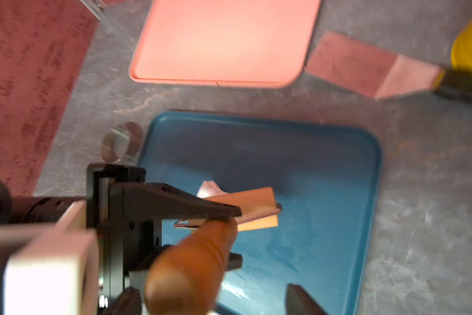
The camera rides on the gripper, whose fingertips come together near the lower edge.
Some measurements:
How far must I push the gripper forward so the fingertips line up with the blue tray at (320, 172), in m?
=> Around 0.194m forward.
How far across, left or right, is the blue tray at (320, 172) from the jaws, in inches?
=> Best guess: 5.7in to the right.
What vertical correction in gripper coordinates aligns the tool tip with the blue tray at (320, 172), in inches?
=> Move 1.3in down.
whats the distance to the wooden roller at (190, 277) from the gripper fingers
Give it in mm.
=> The wooden roller at (190, 277) is 20mm away.
